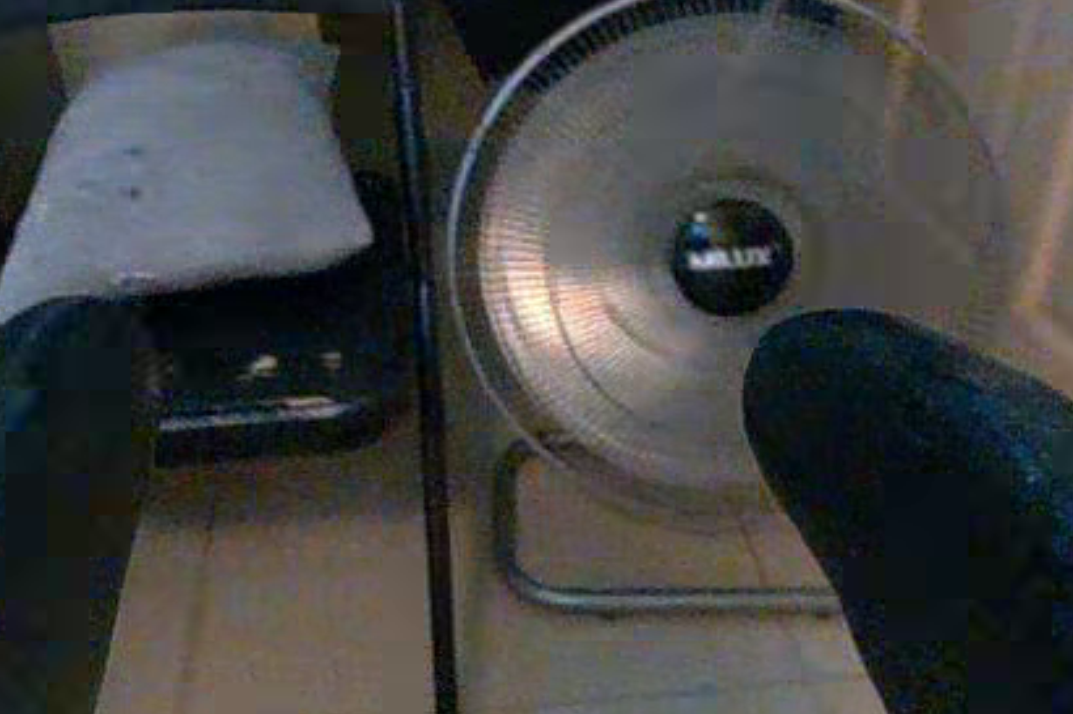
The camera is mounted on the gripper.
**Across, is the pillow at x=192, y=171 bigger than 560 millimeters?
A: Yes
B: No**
B

